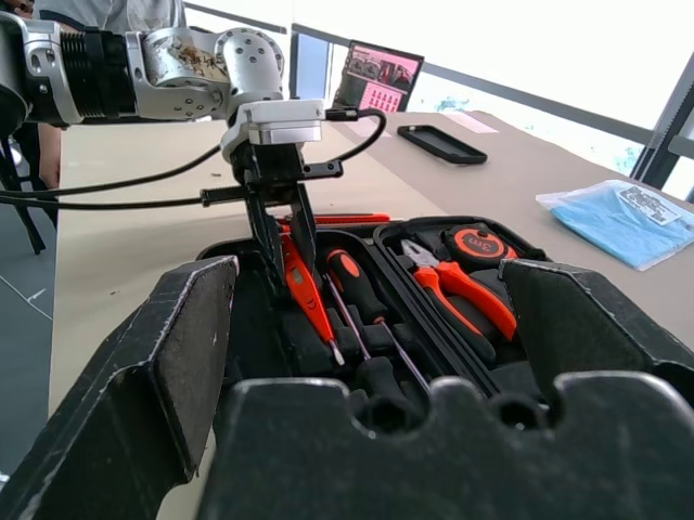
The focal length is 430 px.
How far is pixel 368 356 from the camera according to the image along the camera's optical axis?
0.842ft

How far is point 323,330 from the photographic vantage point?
272 millimetres

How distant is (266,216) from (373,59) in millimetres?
948

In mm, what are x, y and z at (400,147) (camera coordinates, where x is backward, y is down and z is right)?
(-671, -166, 88)

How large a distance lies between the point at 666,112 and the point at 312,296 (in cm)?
86.9

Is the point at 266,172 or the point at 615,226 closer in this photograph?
the point at 266,172

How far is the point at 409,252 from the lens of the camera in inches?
14.29

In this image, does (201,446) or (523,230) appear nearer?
(201,446)

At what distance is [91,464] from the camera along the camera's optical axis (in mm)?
52

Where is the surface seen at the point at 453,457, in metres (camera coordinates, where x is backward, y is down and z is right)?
(-0.042, 0.020, 0.011)

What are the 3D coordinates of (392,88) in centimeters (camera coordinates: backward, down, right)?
(-106.9, -41.2, 11.8)

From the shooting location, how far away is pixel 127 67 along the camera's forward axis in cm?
29.1

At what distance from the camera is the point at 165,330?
6.2 centimetres

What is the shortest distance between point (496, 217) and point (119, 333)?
493 millimetres

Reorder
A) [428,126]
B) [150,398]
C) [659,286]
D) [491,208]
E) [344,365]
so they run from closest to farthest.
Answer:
1. [150,398]
2. [344,365]
3. [659,286]
4. [491,208]
5. [428,126]

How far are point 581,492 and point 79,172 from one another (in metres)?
0.537

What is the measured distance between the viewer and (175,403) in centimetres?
6.2

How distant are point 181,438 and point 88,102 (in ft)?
0.999

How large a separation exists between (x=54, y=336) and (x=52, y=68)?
17.3cm

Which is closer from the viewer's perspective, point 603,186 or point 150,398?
point 150,398

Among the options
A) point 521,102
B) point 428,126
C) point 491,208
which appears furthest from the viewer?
point 521,102

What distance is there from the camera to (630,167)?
885 mm

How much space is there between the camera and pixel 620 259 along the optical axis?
0.450 meters
